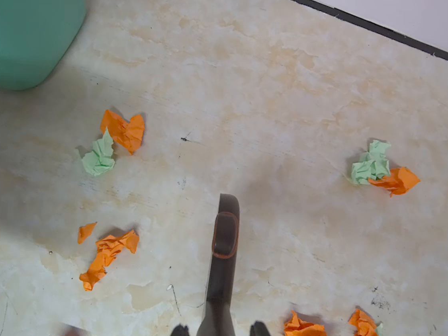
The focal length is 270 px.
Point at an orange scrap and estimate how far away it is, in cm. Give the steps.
Pixel: (125, 131)
Endpoints: (100, 129), (142, 135)
Apparent size = sqrt((142 - 100)^2 + (135 - 129)^2) = 42 px
True size ≈ 5.2 cm
Depth = focal length * true size / apparent size = 270 * 5.2 / 42 = 33.4 cm
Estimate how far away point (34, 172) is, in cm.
33.3
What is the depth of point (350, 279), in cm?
35.1
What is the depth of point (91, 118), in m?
0.360
